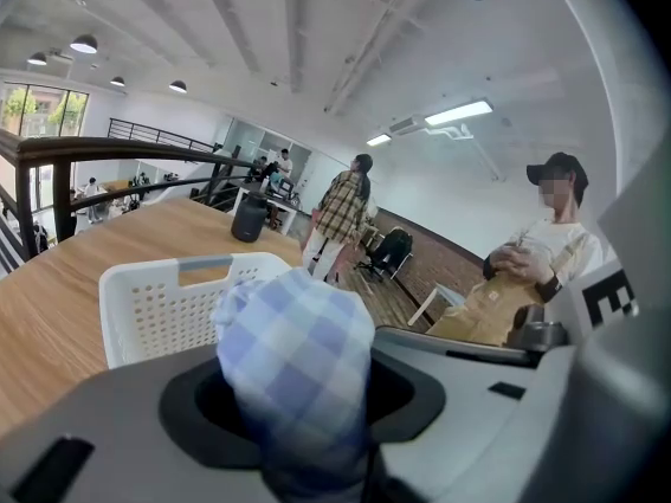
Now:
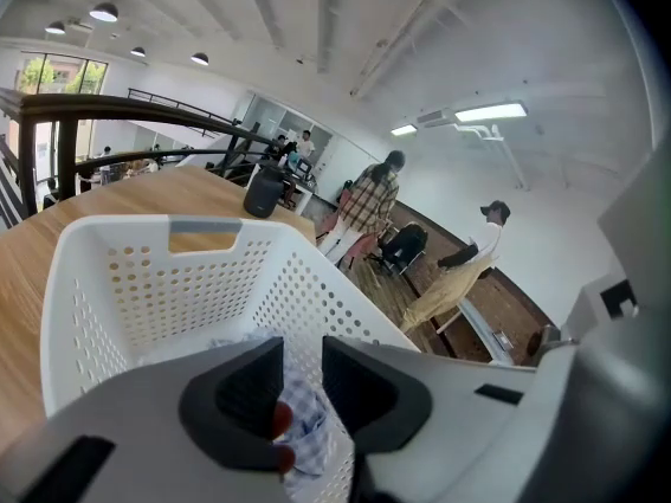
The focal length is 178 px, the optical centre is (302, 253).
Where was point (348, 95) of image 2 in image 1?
[322, 111]
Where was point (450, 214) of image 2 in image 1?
[431, 215]
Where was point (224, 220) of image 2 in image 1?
[219, 257]
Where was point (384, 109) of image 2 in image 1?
[357, 122]
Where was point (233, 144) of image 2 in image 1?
[216, 171]
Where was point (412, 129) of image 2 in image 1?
[386, 138]
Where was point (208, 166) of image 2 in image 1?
[193, 193]
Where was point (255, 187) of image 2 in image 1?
[240, 216]
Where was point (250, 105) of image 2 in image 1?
[229, 129]
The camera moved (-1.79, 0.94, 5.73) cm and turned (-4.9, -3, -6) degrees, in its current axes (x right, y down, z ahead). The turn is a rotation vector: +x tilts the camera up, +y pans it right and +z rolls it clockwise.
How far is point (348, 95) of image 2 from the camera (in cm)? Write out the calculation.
Match in image 1: (322, 111)
Lens distortion: too large to triangulate
Estimated depth ~ 418.5 cm
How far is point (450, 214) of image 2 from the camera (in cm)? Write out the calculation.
Match in image 1: (431, 215)
Lens distortion: too large to triangulate
Estimated depth ~ 315.1 cm
